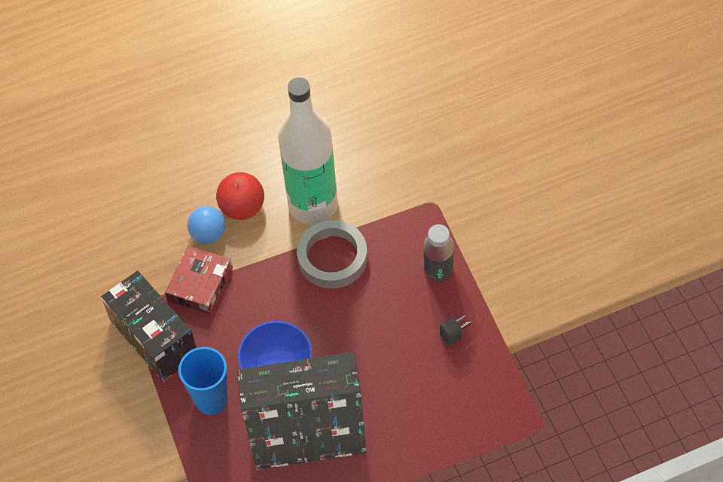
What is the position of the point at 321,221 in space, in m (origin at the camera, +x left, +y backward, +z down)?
(0.060, -2.351, -0.030)

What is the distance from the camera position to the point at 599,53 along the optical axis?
98.34 inches

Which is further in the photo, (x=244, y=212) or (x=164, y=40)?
(x=164, y=40)

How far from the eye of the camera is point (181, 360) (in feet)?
6.999

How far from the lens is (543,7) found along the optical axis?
254.9cm

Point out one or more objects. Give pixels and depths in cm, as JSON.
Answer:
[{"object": "box", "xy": [199, 279], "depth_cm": 228.2}]

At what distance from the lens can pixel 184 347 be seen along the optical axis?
86.70 inches

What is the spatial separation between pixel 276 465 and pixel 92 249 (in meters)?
0.457

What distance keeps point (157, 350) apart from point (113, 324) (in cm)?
13.7

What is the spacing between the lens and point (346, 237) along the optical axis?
233.4 centimetres

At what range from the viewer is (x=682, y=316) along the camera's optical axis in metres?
3.015

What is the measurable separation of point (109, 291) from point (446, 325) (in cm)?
48.2

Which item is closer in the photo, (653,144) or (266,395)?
(266,395)

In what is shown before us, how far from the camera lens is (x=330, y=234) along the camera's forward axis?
2.339 meters

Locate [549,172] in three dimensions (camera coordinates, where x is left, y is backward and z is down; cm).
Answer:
(-28.7, -238.6, -10.4)

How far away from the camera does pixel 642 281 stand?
2284 millimetres

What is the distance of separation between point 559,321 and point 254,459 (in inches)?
19.18

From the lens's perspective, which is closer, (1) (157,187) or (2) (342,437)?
(2) (342,437)
